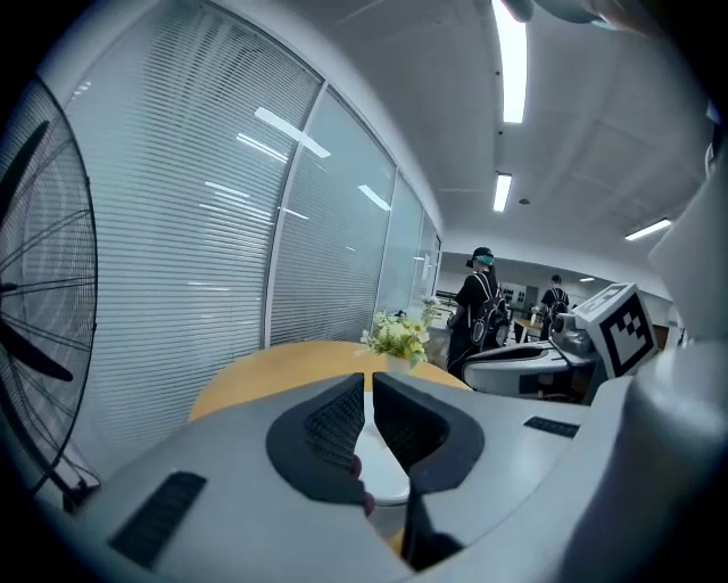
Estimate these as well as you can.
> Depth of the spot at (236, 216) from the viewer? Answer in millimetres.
about 591mm
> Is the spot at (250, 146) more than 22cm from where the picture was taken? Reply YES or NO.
YES
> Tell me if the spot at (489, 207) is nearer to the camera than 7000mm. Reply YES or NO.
YES
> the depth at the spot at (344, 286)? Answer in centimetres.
about 126.2cm
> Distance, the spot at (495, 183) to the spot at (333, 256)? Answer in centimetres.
about 351.6cm
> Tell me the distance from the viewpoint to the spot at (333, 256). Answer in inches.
about 43.8in
